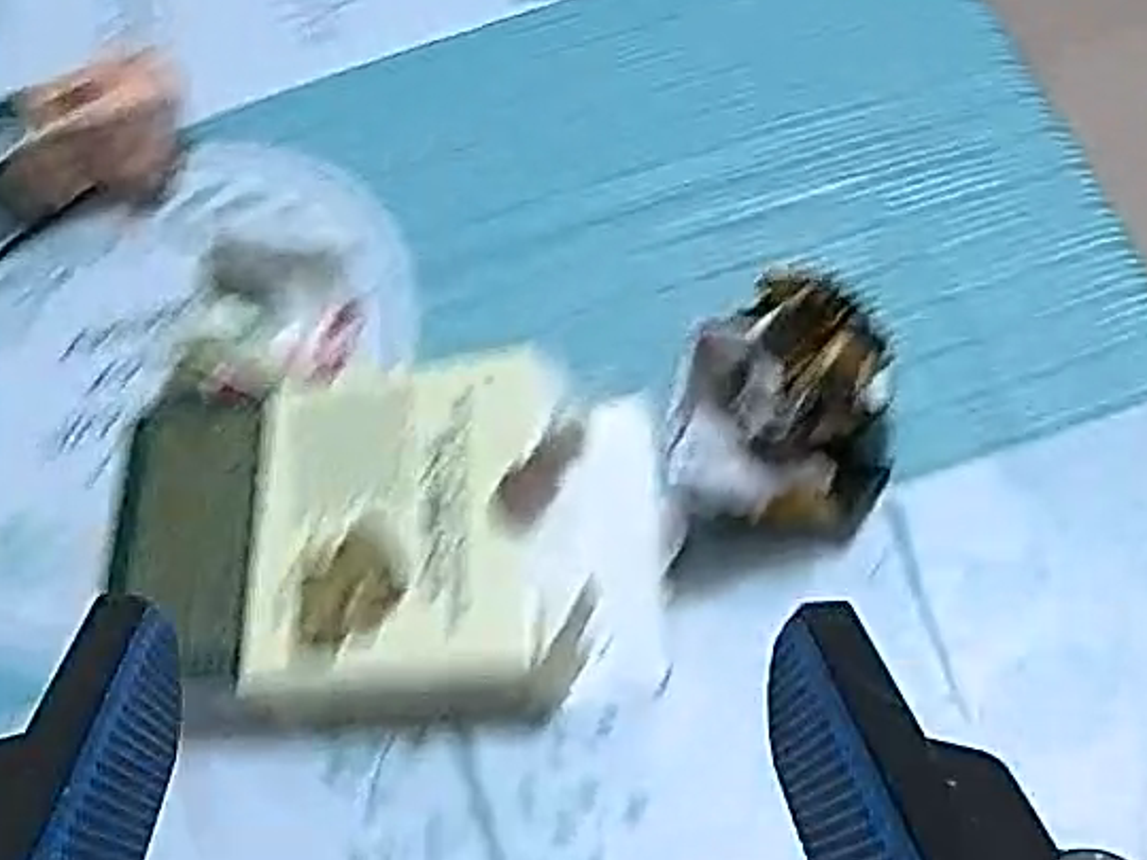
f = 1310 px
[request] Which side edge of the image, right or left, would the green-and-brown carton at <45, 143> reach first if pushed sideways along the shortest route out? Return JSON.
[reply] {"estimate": "left"}
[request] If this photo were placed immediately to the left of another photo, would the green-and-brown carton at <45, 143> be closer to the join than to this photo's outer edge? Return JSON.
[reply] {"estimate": "no"}
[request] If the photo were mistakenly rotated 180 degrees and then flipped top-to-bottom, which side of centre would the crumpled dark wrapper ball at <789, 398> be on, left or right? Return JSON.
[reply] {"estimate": "left"}
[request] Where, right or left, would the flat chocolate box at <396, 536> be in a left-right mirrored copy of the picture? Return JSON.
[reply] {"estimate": "right"}
